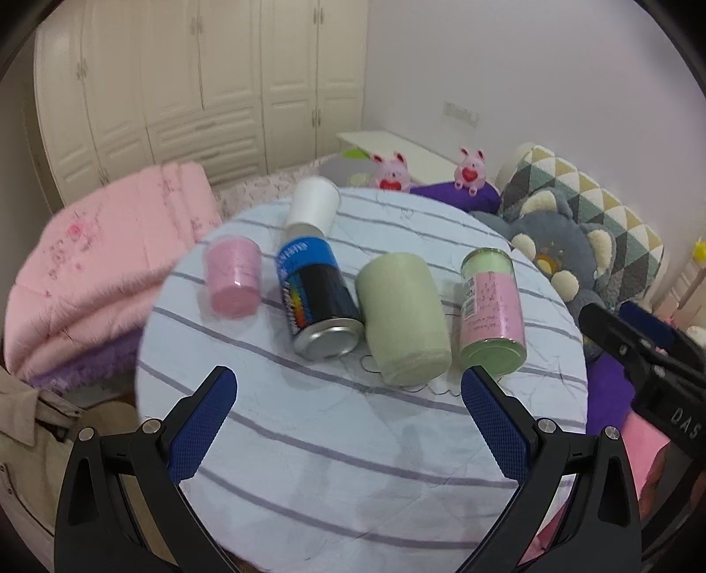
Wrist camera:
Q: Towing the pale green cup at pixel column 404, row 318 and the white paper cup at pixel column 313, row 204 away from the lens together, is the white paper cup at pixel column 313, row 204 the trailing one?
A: No.
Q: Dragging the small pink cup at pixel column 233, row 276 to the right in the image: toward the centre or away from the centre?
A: Toward the centre.
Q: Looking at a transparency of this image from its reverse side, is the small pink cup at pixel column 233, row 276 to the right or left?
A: Right.
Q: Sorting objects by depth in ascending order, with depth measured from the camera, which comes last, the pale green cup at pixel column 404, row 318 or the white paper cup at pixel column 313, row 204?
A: The white paper cup.
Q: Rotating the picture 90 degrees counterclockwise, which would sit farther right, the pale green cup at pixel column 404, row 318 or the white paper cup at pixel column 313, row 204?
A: The pale green cup.
